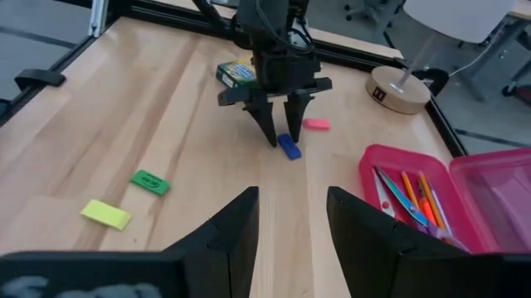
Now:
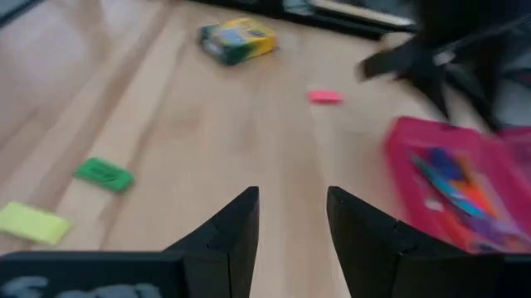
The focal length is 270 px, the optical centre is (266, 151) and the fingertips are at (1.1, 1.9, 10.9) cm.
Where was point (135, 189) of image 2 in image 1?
[172, 193]
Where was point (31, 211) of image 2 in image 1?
[105, 205]
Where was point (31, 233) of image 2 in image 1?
[107, 221]
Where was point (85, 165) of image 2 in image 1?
[136, 175]
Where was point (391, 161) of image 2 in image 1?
[362, 179]
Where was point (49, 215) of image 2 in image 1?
[117, 209]
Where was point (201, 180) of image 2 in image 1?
[219, 188]
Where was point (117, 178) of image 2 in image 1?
[159, 185]
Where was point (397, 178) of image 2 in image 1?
[365, 192]
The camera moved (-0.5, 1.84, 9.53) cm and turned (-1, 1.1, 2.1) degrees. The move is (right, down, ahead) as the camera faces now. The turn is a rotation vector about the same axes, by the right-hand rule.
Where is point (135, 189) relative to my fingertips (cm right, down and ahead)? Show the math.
In image 1: (172, 193)
Lens distortion: small
With the camera's turn undone = (172, 193) rotated by (1, -1.1, -2.1) degrees = (168, 192)
Parallax in x = 168 − 135 = 33 px
Pixels from centre = 168 − 266 = -98 px
Depth = (focal length × move right − pixels from centre × move ahead) ÷ parallax = (270 × (-0.5) − (-98) × 9.53) ÷ 33 = (-135 − (-933.94)) ÷ 33 = 798.94 ÷ 33 = 24.2 cm
Right of the camera = (x − centre x) × depth ÷ focal length = (135 − 266) × 24.2 ÷ 270 = -11.7 cm
Down from the camera = (y − centre y) × depth ÷ focal length = (189 − 151) × 24.2 ÷ 270 = 3.4 cm
Offset = (right, down, depth) − fingertips = (-11.7, 3.4, 24.2) − (1.1, 1.9, 10.9) = (-12.8, 1.5, 13.3) cm
Between the fingers? no
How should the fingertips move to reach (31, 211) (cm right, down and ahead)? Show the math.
In image 1: (105, 205)
Lens distortion: small
With the camera's turn undone = (105, 205) rotated by (1, -1.1, -2.1) degrees = (101, 207)
Parallax in x = 101 − 31 = 70 px
Pixels from centre = 101 − 266 = -165 px
Depth = (focal length × move right − pixels from centre × move ahead) ÷ parallax = (270 × (-0.5) − (-165) × 9.53) ÷ 70 = (-135 − (-1572.45)) ÷ 70 = 1437.45 ÷ 70 = 20.5 cm
Right of the camera ≈ -18.1 cm
Down from the camera ≈ 4.7 cm
Offset = (right, down, depth) − fingertips = (-18.1, 4.7, 20.5) − (1.1, 1.9, 10.9) = (-19.2, 2.8, 9.6) cm
Between the fingers? no
